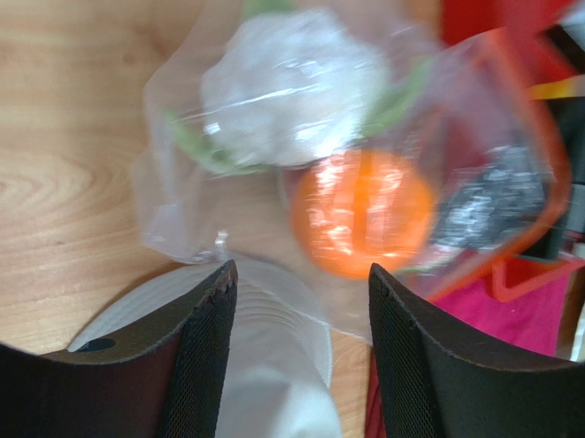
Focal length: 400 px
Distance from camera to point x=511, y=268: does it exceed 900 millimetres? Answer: no
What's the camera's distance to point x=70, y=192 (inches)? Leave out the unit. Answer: 10.2
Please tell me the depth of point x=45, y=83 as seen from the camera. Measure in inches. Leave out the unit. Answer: 9.5
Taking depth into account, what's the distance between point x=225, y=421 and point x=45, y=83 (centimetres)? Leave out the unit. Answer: 22.6
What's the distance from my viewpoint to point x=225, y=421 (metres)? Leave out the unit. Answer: 0.217
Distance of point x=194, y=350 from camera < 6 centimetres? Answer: no
